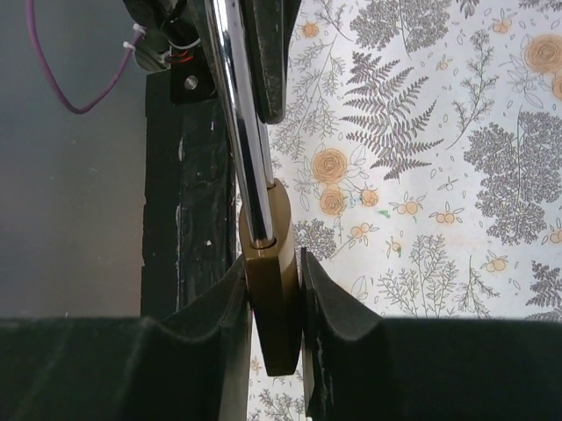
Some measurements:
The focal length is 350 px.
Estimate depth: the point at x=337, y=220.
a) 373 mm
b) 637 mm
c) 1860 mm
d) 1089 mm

a

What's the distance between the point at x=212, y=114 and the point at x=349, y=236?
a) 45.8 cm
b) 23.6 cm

b

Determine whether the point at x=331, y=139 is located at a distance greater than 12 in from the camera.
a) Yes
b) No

a

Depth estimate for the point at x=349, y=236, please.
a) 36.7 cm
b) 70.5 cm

a

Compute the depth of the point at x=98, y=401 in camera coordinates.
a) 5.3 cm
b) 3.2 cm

b

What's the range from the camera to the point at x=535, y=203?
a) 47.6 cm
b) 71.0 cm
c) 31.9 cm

c

